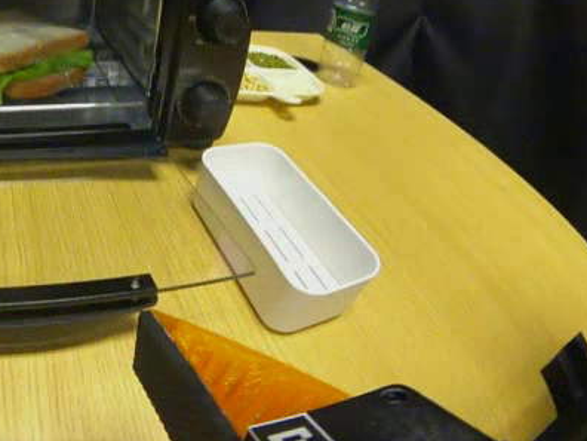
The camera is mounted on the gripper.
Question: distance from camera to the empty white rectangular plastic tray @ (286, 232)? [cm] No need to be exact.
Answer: 33 centimeters

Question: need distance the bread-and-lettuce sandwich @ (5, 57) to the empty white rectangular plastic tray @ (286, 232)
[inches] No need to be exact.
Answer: 9 inches

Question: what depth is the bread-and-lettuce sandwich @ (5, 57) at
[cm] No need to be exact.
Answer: 26 centimeters

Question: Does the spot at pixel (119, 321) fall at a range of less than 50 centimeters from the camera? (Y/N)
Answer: Y

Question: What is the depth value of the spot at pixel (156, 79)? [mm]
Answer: 314 millimeters

